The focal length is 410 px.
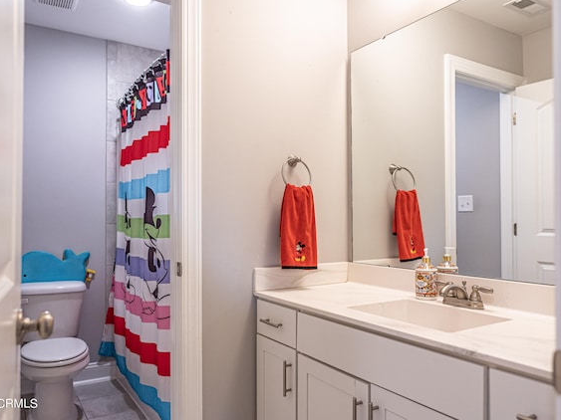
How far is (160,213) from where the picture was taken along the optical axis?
220cm

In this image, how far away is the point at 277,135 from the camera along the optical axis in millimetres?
1871

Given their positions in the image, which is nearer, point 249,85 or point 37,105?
point 249,85

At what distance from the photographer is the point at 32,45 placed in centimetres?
271

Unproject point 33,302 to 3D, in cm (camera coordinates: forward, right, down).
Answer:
(247, -152, 57)

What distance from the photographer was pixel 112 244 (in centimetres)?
295

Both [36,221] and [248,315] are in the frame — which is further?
[36,221]

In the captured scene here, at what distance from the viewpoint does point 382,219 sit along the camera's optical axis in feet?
6.49

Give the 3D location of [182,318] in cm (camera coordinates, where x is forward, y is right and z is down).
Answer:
(159, -38, 43)

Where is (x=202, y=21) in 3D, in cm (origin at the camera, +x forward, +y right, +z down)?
(168, -32, -78)

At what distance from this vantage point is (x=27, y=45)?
2.69m

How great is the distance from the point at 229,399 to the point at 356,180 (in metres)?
1.17

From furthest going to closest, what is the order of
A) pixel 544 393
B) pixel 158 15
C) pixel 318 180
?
pixel 158 15, pixel 318 180, pixel 544 393

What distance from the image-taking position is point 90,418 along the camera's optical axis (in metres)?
2.33

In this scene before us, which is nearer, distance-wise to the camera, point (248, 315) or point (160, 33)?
point (248, 315)

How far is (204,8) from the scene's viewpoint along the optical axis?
1684mm

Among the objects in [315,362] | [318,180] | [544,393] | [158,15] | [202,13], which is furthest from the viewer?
[158,15]

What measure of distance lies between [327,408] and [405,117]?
49.8 inches

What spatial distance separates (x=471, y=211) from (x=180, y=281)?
1.17 m

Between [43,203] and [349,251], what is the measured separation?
2.07 metres

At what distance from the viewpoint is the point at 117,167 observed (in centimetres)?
298

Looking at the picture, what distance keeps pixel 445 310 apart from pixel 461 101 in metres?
0.82

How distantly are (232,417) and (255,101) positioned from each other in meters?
1.36
